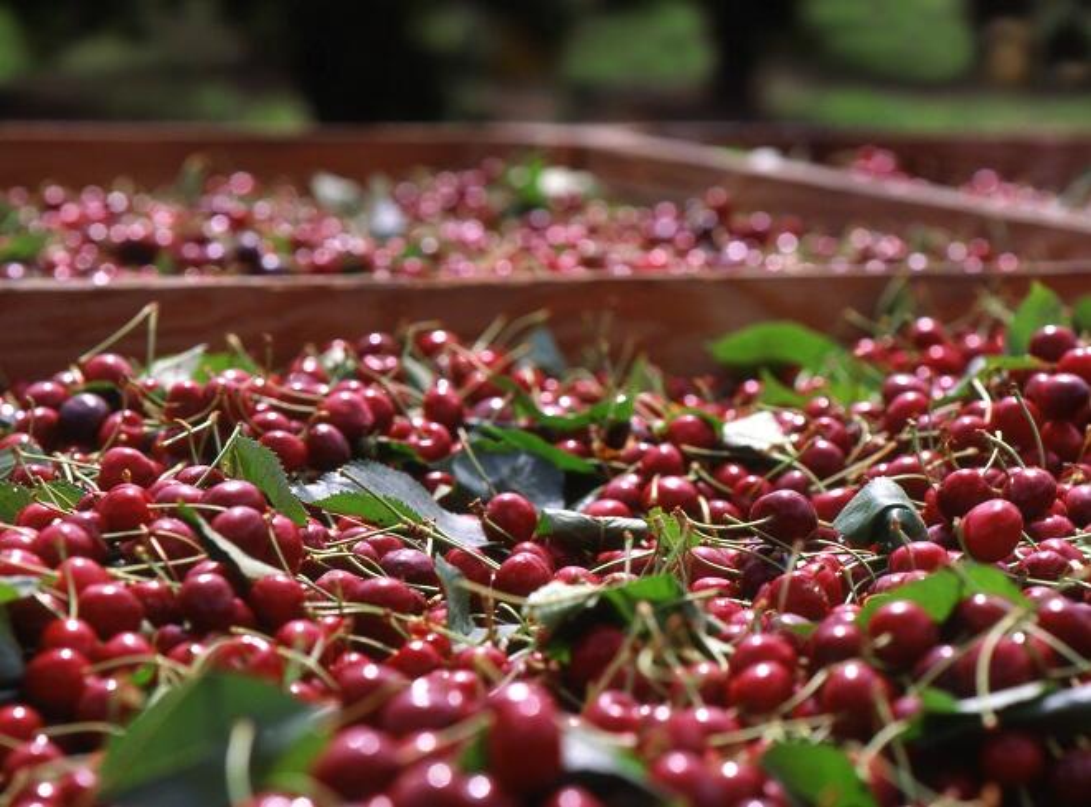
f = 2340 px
Out of the red cherry at pixel (x=524, y=738) and the spot at pixel (x=256, y=525), closest to the camera is the red cherry at pixel (x=524, y=738).
The estimated depth of the green leaf at pixel (x=388, y=500) from the camera is 69.0 centimeters.
From the viewpoint of this photo, the spot at pixel (x=352, y=499) is 68.8 centimeters away.
From the green leaf at pixel (x=388, y=500) to the red cherry at pixel (x=524, y=738) it is 20.1 centimeters.
In this image, the depth of the spot at pixel (x=439, y=651) is roughly 60.2 centimeters.
As the crow flies, the spot at pixel (x=256, y=525) to the spot at pixel (x=83, y=528) is 4.6 centimeters.
In camera coordinates, the spot at pixel (x=83, y=528) has a depth of 62.2 centimeters.
